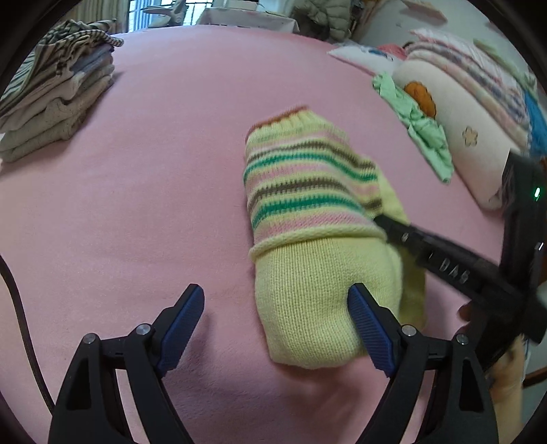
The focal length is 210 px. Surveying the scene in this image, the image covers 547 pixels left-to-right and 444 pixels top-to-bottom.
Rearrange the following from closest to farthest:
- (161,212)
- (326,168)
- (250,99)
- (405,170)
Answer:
(326,168) < (161,212) < (250,99) < (405,170)

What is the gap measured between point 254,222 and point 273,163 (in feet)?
0.15

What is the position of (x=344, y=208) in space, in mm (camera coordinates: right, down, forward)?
(45, -15, 127)

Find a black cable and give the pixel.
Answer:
[20,307]

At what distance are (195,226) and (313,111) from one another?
29.9 centimetres

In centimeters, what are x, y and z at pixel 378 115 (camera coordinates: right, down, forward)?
(28.2, -31.0, 44.6)

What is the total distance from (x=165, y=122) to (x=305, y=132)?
7.43 inches

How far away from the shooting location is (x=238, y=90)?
0.30m

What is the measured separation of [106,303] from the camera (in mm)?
115

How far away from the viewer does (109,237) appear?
140 mm

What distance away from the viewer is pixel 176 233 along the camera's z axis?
16.0 centimetres

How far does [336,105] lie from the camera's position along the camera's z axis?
38.0 centimetres

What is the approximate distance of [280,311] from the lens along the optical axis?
0.11 m

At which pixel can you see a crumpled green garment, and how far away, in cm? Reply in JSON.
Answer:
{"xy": [420, 126], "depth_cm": 45.5}

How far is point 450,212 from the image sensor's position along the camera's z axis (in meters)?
0.33

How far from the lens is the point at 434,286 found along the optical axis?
21.1 centimetres

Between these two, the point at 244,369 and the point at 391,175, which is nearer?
the point at 244,369

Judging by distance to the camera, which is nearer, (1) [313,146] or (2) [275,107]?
(1) [313,146]

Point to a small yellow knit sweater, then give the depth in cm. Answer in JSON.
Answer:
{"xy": [318, 239], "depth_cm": 11.8}

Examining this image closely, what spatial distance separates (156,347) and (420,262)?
15.0cm
